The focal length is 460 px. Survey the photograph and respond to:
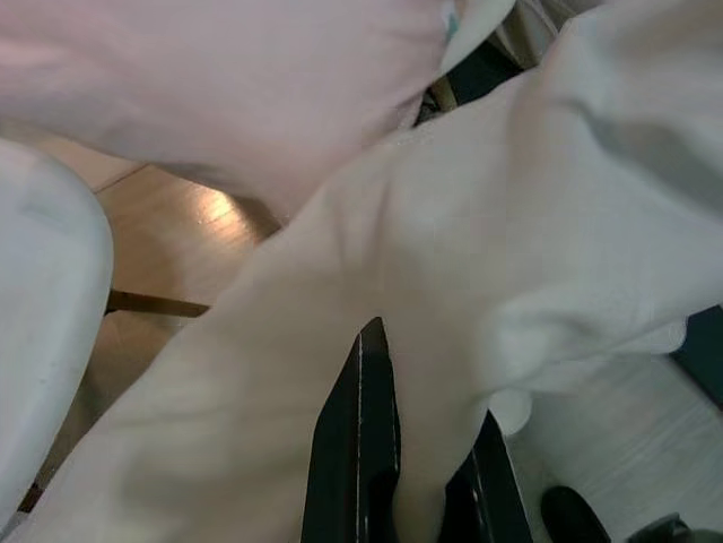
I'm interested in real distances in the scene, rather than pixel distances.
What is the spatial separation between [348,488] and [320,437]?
1.1 cm

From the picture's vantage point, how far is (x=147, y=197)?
959mm

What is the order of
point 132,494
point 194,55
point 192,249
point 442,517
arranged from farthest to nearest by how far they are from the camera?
1. point 192,249
2. point 194,55
3. point 132,494
4. point 442,517

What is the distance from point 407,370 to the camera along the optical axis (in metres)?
0.077

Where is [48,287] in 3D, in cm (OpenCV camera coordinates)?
(-28.9, 1.5, 41.6)

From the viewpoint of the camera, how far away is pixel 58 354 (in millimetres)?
394

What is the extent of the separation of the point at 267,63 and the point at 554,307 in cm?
32.6

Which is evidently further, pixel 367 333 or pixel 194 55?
pixel 194 55

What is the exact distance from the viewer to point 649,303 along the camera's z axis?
0.230 feet

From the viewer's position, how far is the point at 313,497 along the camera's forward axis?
65 mm

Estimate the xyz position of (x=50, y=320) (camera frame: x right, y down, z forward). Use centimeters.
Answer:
(-28.0, 4.4, 40.6)

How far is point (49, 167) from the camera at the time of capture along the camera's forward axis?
44.1 cm

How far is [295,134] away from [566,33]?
266 mm

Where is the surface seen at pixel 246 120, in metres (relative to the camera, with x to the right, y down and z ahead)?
(-0.092, -0.115, 0.353)

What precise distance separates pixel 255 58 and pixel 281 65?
0.063 feet

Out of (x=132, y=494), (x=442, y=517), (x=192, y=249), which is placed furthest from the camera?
(x=192, y=249)

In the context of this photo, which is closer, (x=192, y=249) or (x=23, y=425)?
(x=23, y=425)

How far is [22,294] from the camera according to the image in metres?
0.421

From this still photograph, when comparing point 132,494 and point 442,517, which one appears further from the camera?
point 132,494

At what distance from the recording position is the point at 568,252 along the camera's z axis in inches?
2.96

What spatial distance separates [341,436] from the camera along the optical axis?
7.0 cm

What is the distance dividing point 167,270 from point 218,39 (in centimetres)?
64.7

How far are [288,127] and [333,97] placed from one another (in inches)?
1.61
